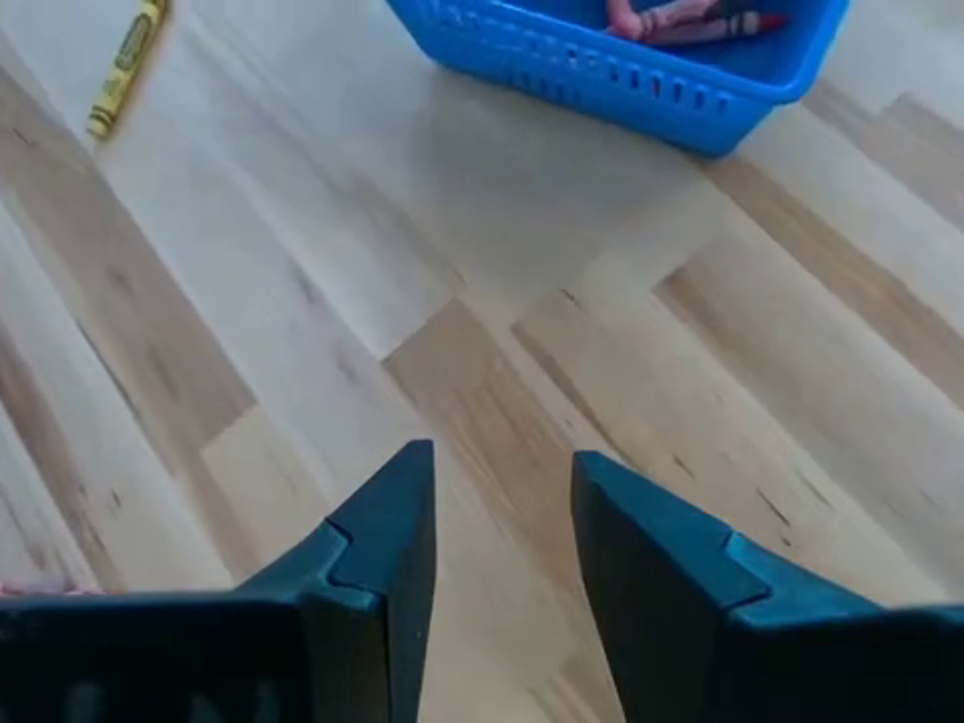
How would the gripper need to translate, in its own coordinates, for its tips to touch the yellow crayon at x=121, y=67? 16 cm left, 8 cm up and 23 cm forward.
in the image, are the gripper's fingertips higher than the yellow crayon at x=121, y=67 No.
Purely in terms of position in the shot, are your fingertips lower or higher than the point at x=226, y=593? Higher.
